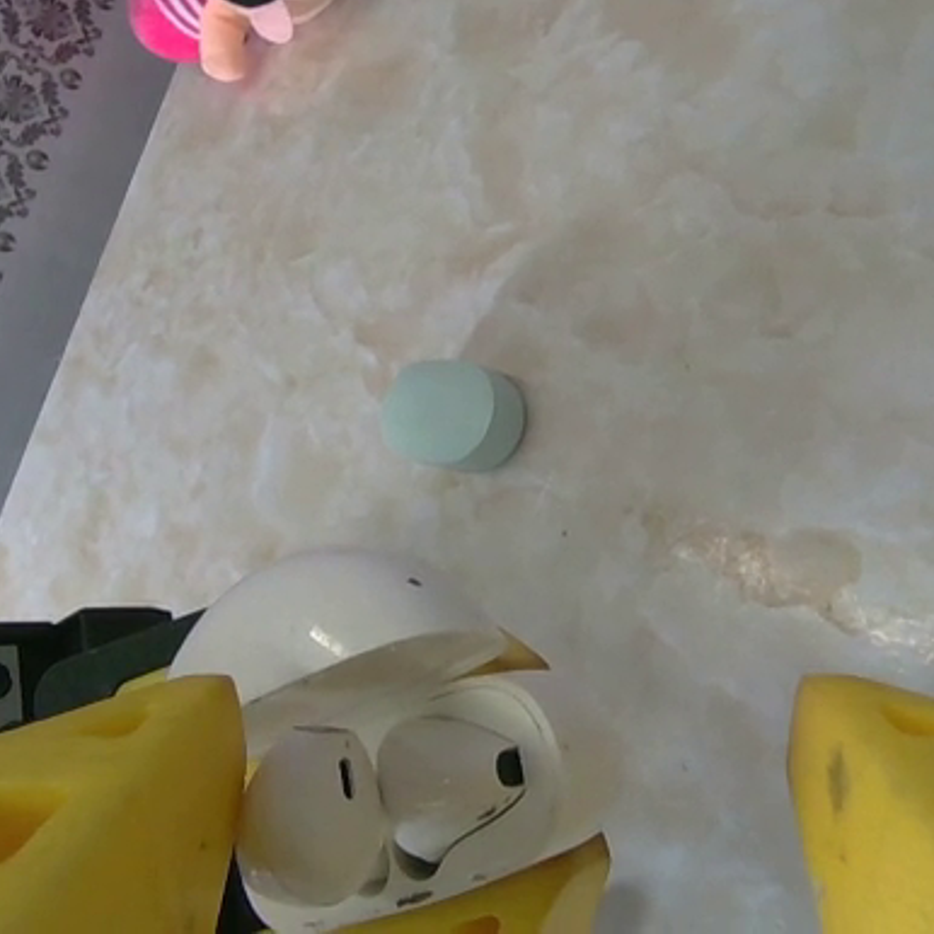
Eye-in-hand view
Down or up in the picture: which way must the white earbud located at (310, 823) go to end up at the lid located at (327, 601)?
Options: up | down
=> up
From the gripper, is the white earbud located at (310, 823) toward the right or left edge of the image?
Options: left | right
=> left
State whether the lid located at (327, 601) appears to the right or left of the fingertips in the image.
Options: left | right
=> left
